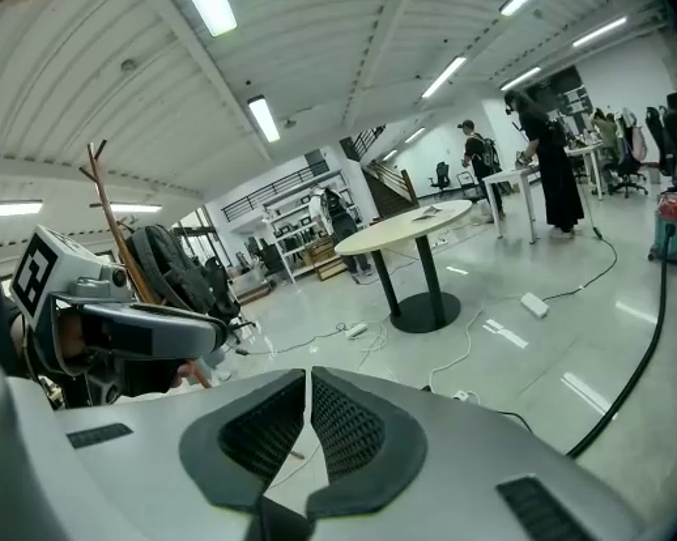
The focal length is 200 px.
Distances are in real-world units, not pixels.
<question>I'd like to know the distance between the spot at 303,148 and the spot at 243,289. Answer in a sentence.</question>
<answer>Measured point to point, the spot at 303,148 and the spot at 243,289 are 3.7 m apart.</answer>
<question>The spot at 292,286 and the spot at 458,229: which of them is farther from the lens? Answer in a sentence.</question>
<answer>Of the pair the spot at 292,286 and the spot at 458,229, the one farther out is the spot at 292,286.</answer>
<question>Compute the norm of the vector from the spot at 458,229 to the spot at 150,199. Answer in a sentence.</question>
<answer>The distance separating the spot at 458,229 and the spot at 150,199 is roughly 5.7 m.</answer>
<question>Along the viewing direction, how far away is the spot at 243,289? Answer in a sentence.</question>
<answer>The distance from the camera to the spot at 243,289 is 4.5 m.</answer>
<question>So how far away from us is the spot at 150,199 in this picture? Answer in a sentence.</question>
<answer>The distance from the camera to the spot at 150,199 is 2.7 m.</answer>
<question>Range to the spot at 179,154? Answer in a sentence.</question>
<answer>The photo places the spot at 179,154 at a depth of 2.3 m.</answer>
